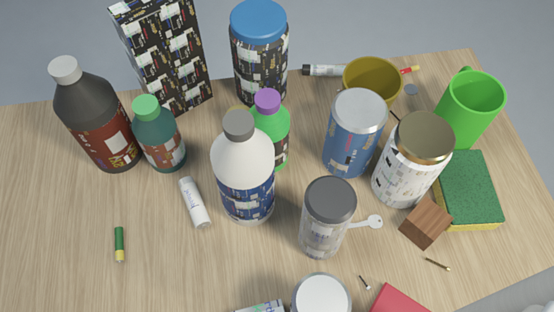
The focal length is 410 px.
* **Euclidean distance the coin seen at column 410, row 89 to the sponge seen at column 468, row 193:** 19.5 centimetres
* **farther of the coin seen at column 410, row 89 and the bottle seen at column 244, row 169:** the coin
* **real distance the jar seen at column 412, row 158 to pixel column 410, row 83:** 24.6 centimetres
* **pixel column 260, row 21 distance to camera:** 50.7 centimetres
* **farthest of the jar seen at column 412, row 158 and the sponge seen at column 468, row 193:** the sponge
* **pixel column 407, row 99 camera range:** 63.6 centimetres
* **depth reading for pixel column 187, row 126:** 61.1 centimetres
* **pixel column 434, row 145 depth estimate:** 44.2 centimetres
